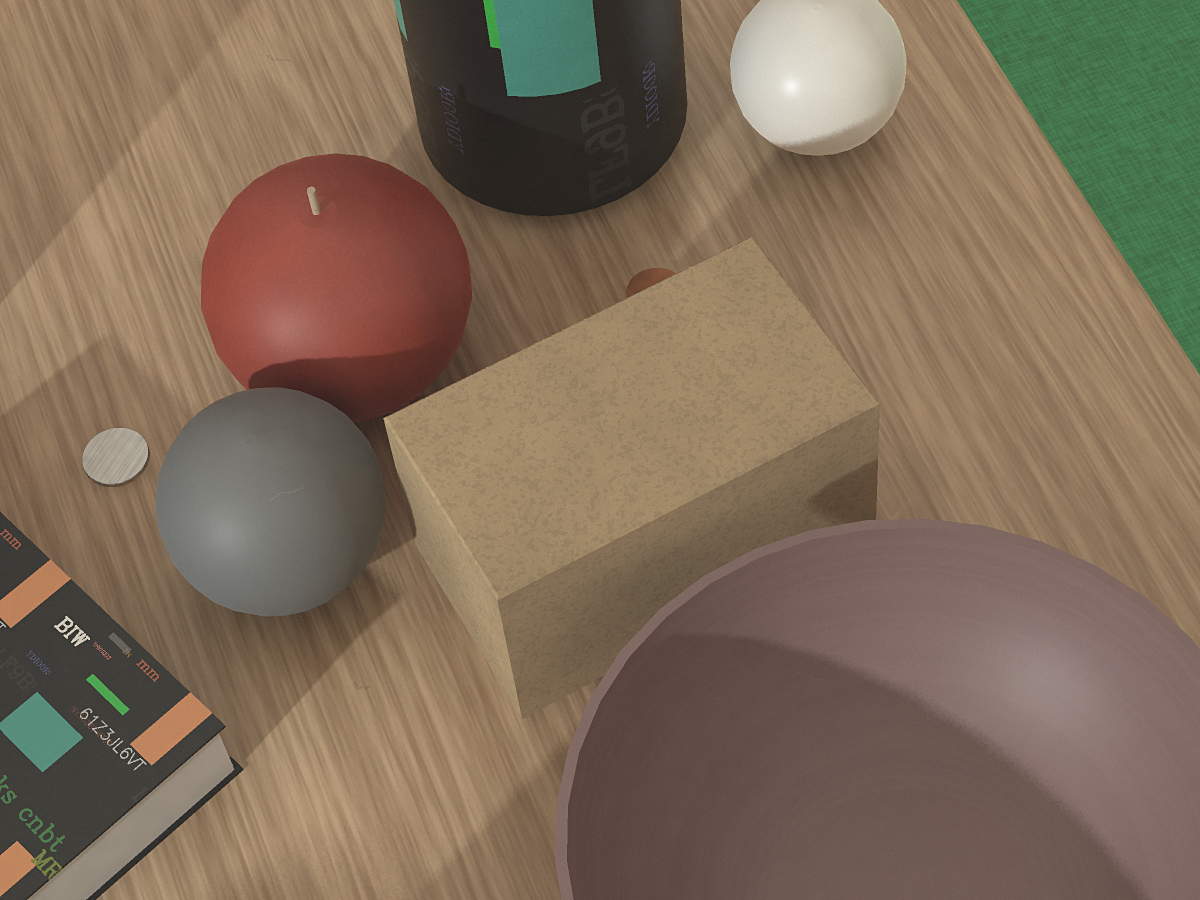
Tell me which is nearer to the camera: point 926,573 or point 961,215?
point 926,573

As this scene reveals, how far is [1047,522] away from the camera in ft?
2.567

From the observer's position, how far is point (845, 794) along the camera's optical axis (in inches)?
28.91

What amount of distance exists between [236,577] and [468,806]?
9.2cm

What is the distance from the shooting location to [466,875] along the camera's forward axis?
73.4cm

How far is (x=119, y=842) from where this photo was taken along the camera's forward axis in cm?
73.1

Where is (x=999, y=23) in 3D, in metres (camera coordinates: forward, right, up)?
(1.975, 0.300, 0.321)

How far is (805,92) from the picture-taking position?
823mm

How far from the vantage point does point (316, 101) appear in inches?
35.15

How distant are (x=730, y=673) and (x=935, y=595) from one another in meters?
0.061

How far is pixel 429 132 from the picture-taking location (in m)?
0.849

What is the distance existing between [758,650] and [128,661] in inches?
7.04

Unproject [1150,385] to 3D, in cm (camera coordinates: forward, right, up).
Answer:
(80.6, 16.9, 2.0)

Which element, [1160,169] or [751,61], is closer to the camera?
[751,61]

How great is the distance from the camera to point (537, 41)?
2.563ft

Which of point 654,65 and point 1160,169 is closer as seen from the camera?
point 654,65

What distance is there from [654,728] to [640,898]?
0.046m
